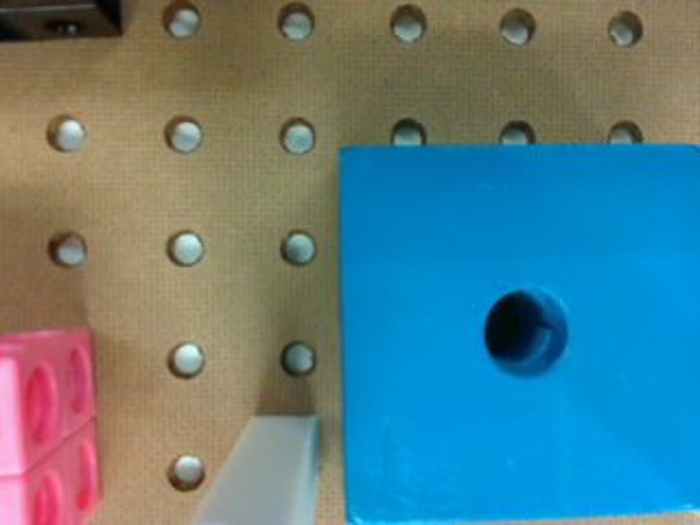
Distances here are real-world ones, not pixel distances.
Query: How far is the spot at 340,499 located from the spot at 114,53?
Result: 10.9 cm
Query: I'd like the distance from the camera to the spot at 340,499.
Result: 14.9 cm
Query: How far apart, point to point, are the spot at 410,248 and the spot at 547,383?
Result: 3.5 cm
Query: From the camera, how far is the spot at 114,53?
Result: 14.5 cm
Query: How far is the spot at 383,462 from me, looking through this camera?
Result: 11.9 cm
Query: I want to know how far the spot at 547,383 is from the camera.
Result: 12.1 cm
